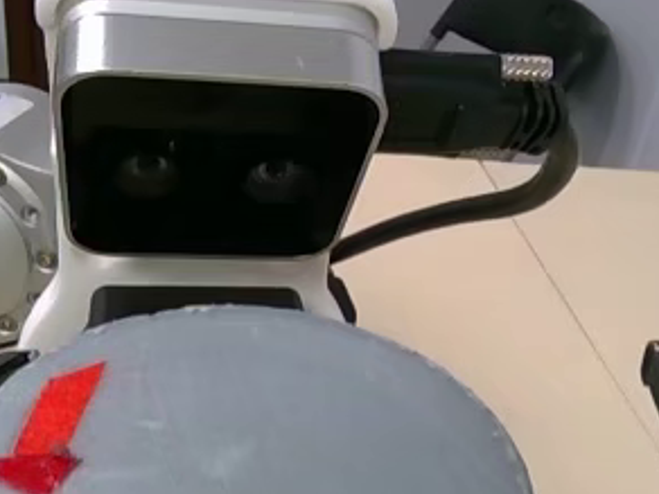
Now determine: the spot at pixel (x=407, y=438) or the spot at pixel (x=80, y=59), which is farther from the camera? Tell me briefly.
That's the spot at pixel (x=80, y=59).
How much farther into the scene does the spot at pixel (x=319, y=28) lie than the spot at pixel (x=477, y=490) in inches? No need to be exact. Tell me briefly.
The spot at pixel (x=319, y=28) is 2 inches farther back.
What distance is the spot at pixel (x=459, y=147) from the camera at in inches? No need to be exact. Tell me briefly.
6 inches or so.
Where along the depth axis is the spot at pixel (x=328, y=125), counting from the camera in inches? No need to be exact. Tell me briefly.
Roughly 5 inches.
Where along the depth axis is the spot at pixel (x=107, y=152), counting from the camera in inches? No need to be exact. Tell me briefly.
Its depth is about 5 inches.
